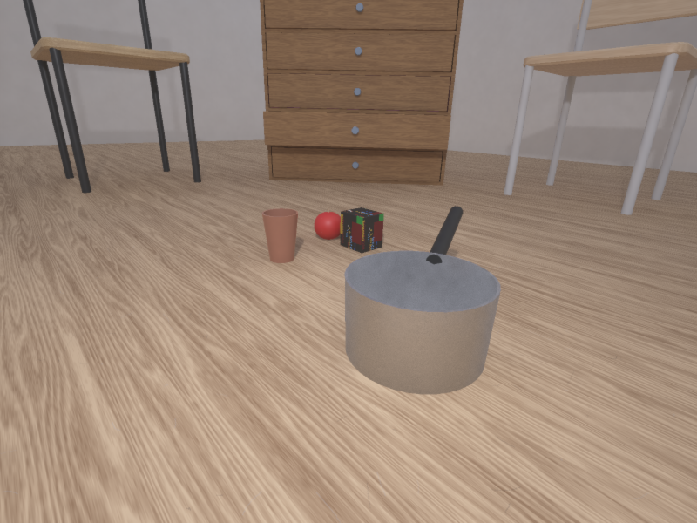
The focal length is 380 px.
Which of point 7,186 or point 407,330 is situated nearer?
point 407,330

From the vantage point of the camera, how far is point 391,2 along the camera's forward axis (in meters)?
1.35

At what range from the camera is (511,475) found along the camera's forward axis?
296 millimetres

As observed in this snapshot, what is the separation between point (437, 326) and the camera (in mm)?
351

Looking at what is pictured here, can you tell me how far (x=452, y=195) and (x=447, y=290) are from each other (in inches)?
37.46

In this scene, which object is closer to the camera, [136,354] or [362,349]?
[362,349]

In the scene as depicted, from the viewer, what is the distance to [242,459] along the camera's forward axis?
0.30m

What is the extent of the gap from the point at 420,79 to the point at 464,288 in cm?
121.0

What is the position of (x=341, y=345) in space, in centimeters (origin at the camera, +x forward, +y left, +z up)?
(45.9, 0.8, -10.2)

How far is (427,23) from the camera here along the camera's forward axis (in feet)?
4.50

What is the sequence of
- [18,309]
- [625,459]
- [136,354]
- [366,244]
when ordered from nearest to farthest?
[625,459] → [136,354] → [18,309] → [366,244]

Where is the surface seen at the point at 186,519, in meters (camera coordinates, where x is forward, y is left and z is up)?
(0.259, 0.111, -0.177)

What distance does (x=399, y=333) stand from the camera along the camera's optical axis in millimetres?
361

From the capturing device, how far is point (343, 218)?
2.588ft

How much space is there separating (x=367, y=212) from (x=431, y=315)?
46.8 centimetres

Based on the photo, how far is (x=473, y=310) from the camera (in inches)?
13.92

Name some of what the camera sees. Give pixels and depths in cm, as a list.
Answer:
- pot (420, 336): 35.6 cm
- box (362, 229): 75.4 cm
- cup (280, 234): 68.4 cm

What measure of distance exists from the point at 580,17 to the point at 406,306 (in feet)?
5.14
